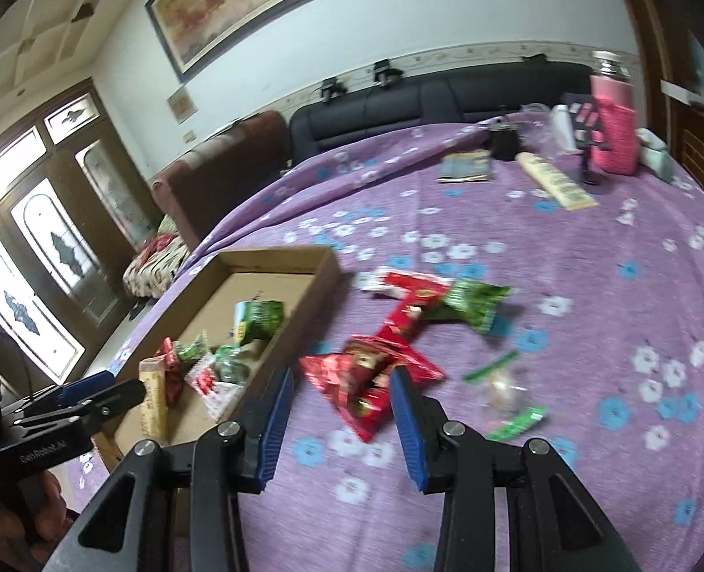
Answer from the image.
Prompt: Camera distance of pixel (93, 239)?
A. 11 feet
B. 7 feet
C. 4 feet
D. 17 feet
Response: B

Prompt: So how far away from us is pixel (100, 339) in this picture?
A. 14 feet
B. 7 feet
C. 10 feet
Response: B

Prompt: Work out how far pixel (378, 123) is from pixel (124, 330).
A. 21 feet
B. 9 feet
C. 14 feet
Response: B

Prompt: Is pixel (124, 330) or pixel (327, 444) the nearer one?
A. pixel (124, 330)
B. pixel (327, 444)
Response: B

Prompt: Estimate the real-world distance between pixel (100, 339) and pixel (502, 184).
A. 6 feet
B. 11 feet
Response: B

Prompt: What's the distance to pixel (502, 184) from the camera position? Roughly is fine.
Response: 1 foot.

Prompt: camera to pixel (378, 123) distance pls
A. 4 feet
B. 2 feet
C. 9 feet
Response: A

